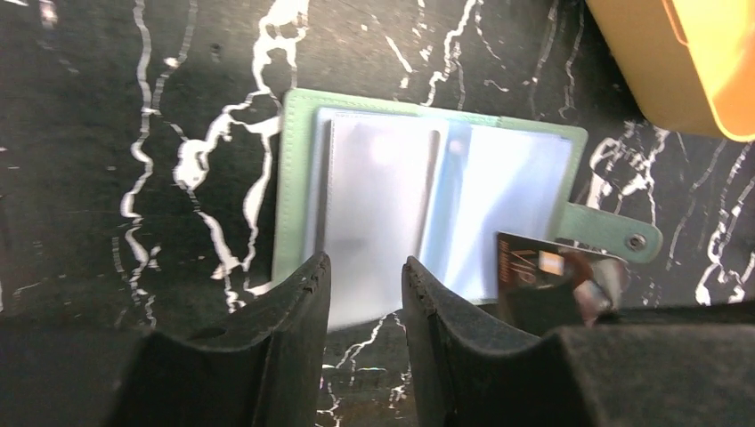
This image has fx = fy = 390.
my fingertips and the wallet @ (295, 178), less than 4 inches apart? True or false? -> true
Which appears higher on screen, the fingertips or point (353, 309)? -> the fingertips
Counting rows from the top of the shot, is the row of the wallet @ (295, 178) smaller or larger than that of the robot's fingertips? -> smaller
